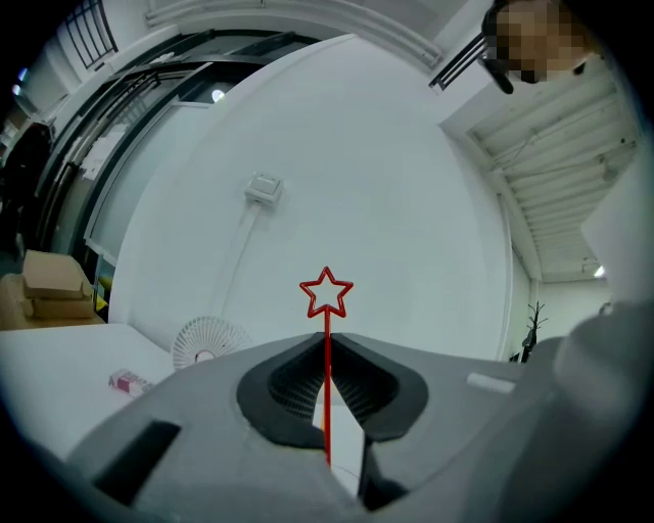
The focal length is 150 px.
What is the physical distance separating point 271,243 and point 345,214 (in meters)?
0.240

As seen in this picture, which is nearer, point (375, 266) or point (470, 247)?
point (375, 266)

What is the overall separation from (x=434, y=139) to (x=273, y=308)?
1.306 metres

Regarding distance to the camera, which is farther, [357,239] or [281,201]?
[357,239]

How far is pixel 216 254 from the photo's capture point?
347 mm

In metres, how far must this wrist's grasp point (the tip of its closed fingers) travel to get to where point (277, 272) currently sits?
0.311

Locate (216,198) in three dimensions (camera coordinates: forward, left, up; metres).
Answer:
(0.357, 0.304, 0.164)

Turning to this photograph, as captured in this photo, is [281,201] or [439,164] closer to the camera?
[281,201]

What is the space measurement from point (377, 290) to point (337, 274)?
143 millimetres

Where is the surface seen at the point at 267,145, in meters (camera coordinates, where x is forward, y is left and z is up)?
(0.417, 0.192, 0.366)

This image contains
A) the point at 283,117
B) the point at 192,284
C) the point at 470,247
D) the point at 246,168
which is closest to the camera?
the point at 192,284

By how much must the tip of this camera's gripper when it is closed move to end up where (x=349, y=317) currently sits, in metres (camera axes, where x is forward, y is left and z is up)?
(0.317, -0.060, -0.118)

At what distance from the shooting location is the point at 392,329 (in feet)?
1.521

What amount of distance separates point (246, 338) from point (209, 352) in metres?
0.062

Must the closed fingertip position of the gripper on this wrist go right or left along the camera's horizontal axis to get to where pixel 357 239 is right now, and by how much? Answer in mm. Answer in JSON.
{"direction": "right", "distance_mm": 86}

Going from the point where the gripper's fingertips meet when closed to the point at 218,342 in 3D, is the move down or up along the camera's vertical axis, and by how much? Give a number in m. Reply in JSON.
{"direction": "down", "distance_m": 0.076}

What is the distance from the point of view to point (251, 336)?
34.8cm

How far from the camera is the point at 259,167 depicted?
403 mm

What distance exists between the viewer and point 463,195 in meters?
0.739

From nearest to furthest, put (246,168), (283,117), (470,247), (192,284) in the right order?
(192,284), (246,168), (283,117), (470,247)

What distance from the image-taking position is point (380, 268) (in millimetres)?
477

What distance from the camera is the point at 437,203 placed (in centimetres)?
62.4

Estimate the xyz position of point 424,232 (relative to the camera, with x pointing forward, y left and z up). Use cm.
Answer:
(56.3, -39.9, 10.5)

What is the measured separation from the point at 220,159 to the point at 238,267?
1.106 ft

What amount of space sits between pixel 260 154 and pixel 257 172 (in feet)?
0.294

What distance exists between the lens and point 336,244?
0.444m

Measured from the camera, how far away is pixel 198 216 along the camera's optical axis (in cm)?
33.8
